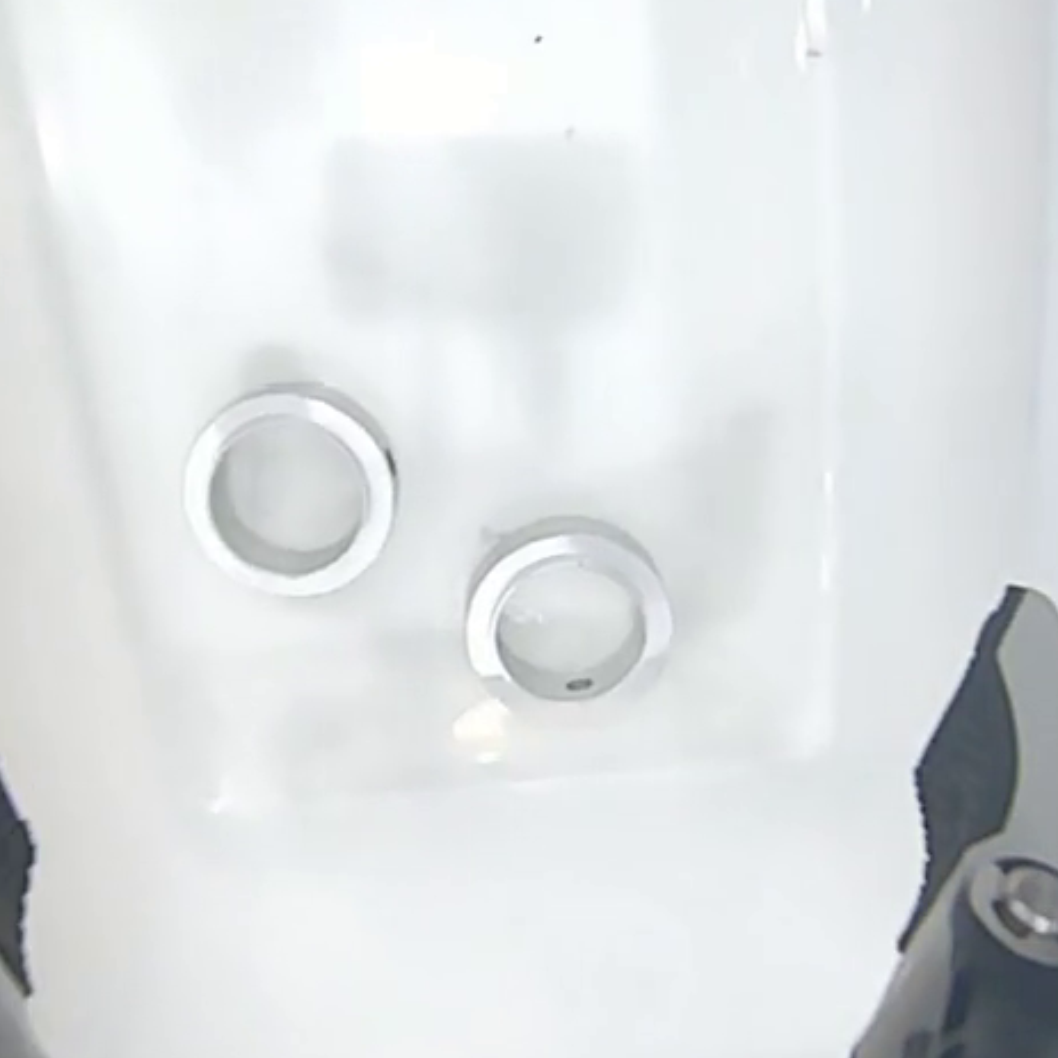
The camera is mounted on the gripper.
How much distance separates the camera from the round metal flange near column 567, row 620?
Answer: 269 mm or so.
Quick one: is the round metal flange near column 567, row 620 under 80 mm wide? True or false?
Answer: true
